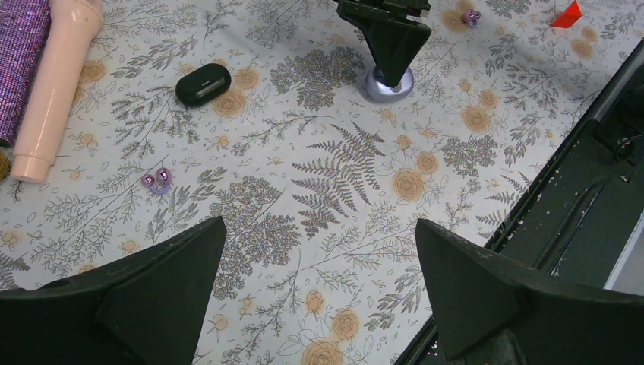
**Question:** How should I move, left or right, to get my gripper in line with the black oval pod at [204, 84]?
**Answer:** left

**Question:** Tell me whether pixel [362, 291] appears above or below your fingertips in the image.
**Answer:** below

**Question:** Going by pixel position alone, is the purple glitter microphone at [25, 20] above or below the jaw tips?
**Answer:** above

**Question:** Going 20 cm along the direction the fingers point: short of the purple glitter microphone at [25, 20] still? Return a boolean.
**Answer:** true

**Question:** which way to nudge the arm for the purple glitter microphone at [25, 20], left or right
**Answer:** left

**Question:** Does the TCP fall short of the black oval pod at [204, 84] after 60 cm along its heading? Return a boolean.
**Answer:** false

